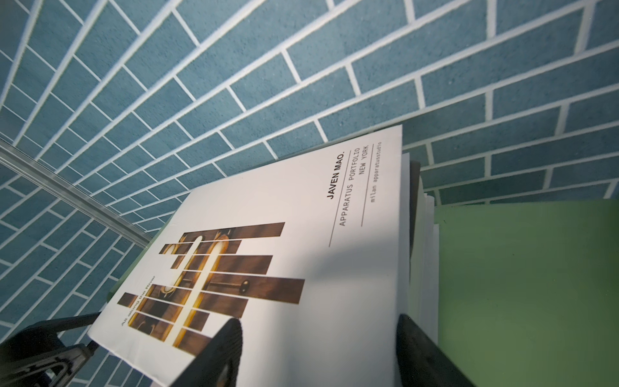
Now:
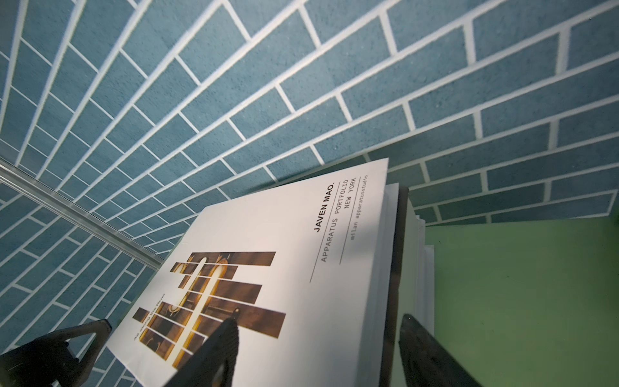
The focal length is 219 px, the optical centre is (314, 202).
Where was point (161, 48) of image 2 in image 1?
[157, 0]
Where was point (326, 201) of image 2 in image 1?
[337, 170]
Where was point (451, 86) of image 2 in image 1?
[467, 62]
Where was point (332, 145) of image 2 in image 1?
[337, 121]
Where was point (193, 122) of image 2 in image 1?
[189, 88]
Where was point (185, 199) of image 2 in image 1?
[178, 174]
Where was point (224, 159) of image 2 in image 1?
[222, 131]
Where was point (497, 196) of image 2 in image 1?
[498, 182]
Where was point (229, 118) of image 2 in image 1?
[229, 86]
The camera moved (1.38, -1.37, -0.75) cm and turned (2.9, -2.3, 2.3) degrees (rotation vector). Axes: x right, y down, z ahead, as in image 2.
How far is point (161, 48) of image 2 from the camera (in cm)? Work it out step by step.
In image 1: (157, 0)
Lens distortion: small, but non-square pixels can throw off triangulation
Estimated depth ≈ 25.6 cm
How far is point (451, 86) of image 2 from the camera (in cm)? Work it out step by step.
In image 1: (467, 62)
Lens distortion: small, but non-square pixels can throw off triangulation
Estimated depth ≈ 22.5 cm
